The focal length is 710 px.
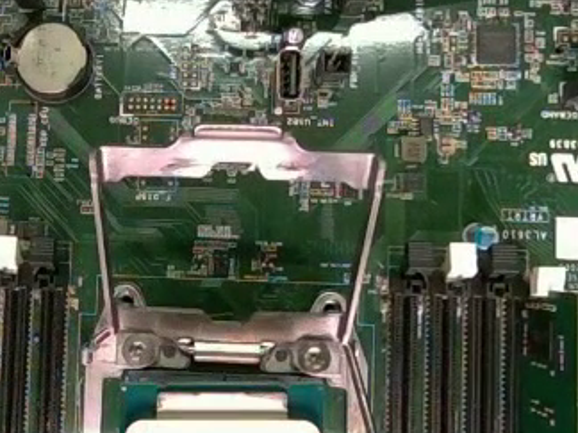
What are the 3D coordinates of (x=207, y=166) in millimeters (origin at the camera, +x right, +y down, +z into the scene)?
(-22, -13, 187)

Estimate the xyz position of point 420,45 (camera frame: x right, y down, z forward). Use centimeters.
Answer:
(3.6, -4.7, 20.2)

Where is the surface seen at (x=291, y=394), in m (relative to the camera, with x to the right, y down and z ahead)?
(0.000, 0.039, 0.156)

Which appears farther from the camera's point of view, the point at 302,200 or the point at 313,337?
the point at 302,200

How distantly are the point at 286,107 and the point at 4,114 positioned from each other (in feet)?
0.260

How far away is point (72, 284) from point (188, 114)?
0.057m

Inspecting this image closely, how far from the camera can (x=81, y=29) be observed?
19.3 centimetres

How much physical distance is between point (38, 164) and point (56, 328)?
1.80 inches

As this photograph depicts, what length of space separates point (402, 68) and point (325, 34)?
0.023 metres

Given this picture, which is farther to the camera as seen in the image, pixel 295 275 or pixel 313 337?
pixel 295 275

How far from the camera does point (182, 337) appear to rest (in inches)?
7.04

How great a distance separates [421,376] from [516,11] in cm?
10.4

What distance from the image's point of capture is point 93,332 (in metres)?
0.187

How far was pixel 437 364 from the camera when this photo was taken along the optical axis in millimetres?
194

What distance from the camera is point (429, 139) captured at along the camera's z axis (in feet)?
0.657

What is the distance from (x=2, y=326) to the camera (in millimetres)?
183

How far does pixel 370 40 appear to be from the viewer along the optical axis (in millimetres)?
201

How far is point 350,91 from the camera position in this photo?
20.0 cm

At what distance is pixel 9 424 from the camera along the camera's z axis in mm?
183

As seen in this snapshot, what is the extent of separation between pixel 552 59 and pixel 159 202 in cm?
11.5

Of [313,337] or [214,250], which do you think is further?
[214,250]
